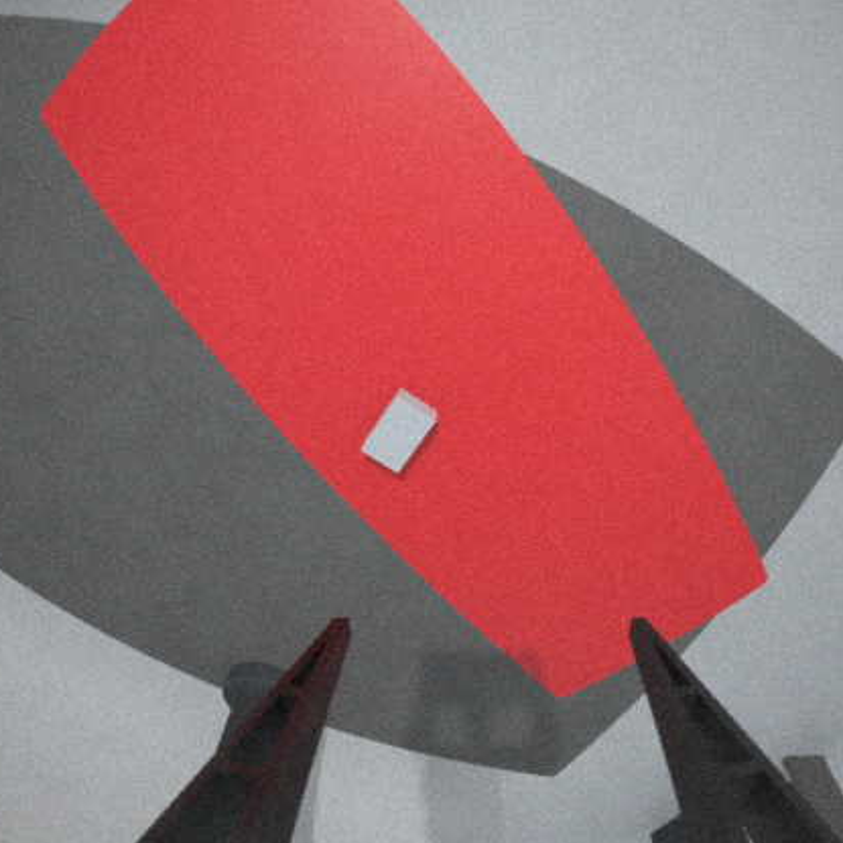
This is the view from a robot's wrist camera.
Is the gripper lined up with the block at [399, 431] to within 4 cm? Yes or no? No
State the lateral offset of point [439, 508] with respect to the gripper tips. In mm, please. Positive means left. 35
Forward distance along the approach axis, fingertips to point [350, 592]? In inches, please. 9.6
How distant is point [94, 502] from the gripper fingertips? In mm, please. 405
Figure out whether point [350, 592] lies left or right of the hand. left
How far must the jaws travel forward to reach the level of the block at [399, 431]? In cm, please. 20.7
